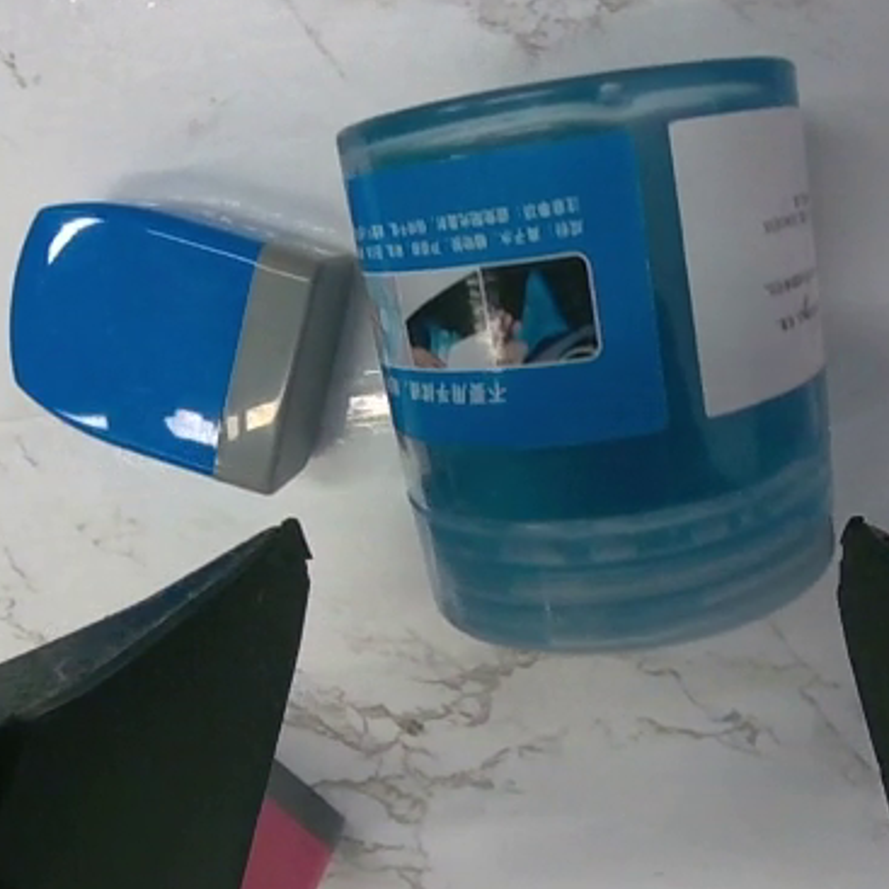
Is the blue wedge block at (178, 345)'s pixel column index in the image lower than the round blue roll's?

Yes

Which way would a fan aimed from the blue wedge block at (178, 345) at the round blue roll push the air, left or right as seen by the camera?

Right

